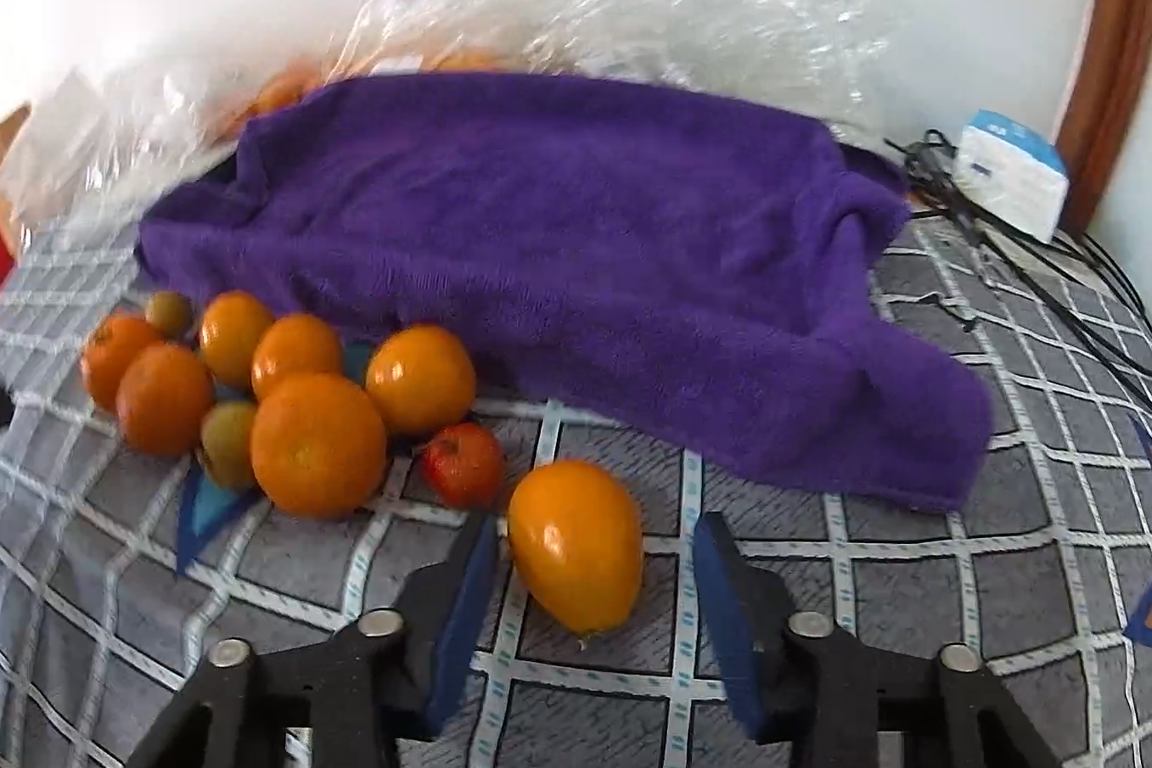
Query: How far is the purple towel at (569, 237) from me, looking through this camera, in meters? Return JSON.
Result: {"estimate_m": 0.211}
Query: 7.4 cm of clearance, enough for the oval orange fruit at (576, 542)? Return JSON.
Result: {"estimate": true}
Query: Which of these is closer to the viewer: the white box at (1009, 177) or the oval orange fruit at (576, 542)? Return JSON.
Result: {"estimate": "oval orange fruit"}
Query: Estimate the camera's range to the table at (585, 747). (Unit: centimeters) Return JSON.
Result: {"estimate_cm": 9.7}
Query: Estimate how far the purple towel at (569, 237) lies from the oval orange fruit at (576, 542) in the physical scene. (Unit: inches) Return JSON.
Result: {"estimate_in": 5.5}
